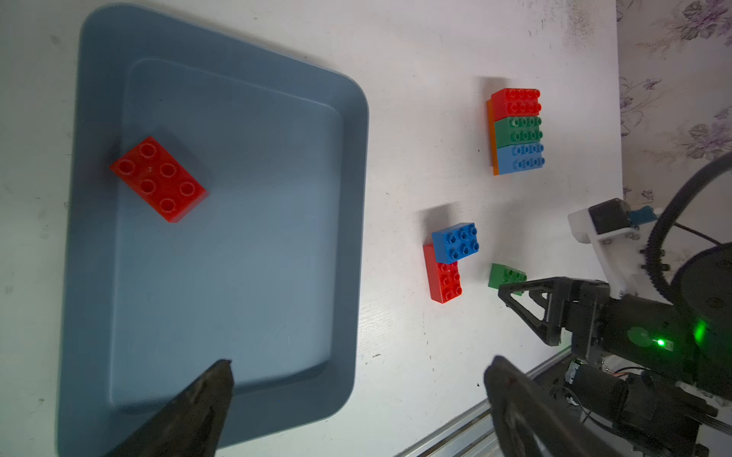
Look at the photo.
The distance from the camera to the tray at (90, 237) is one hundred sixty millimetres.
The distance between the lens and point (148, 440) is sixty-one millimetres.
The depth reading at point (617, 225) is two hundred fifty-seven millimetres.
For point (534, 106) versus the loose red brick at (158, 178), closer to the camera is the loose red brick at (158, 178).
